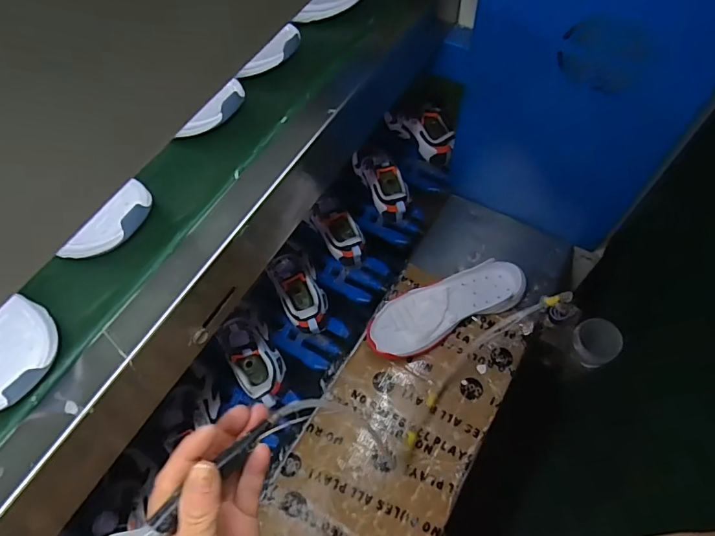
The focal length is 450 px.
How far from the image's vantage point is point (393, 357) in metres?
0.667

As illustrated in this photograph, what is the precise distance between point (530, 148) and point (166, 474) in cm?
64.4

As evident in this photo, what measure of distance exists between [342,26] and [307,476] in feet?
1.855

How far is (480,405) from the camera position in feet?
2.144

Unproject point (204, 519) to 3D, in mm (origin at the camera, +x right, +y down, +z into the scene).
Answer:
(-95, 156, 281)

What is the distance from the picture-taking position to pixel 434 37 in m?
0.561

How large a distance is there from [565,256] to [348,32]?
0.506m

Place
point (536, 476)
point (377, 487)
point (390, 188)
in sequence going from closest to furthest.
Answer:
point (377, 487), point (390, 188), point (536, 476)

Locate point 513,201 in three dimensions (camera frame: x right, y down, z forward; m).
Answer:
(0.268, -0.114, 0.775)

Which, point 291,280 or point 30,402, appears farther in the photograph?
point 291,280

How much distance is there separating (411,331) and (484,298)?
12.6 cm

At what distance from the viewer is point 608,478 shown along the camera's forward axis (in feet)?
3.859

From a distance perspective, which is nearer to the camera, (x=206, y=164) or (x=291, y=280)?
(x=206, y=164)

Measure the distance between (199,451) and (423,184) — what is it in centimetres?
68.1

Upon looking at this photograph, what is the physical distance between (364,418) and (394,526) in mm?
141

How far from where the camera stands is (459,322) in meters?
0.698

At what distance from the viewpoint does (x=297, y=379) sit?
960mm

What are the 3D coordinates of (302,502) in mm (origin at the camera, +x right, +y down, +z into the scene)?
(-75, 316, 612)

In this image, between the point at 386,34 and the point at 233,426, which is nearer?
the point at 233,426

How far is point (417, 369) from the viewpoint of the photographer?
68.2 cm

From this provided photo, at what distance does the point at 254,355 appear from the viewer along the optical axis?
67.2cm

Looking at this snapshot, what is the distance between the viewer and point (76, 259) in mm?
382

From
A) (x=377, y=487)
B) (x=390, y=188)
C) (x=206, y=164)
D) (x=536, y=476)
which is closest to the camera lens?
(x=206, y=164)
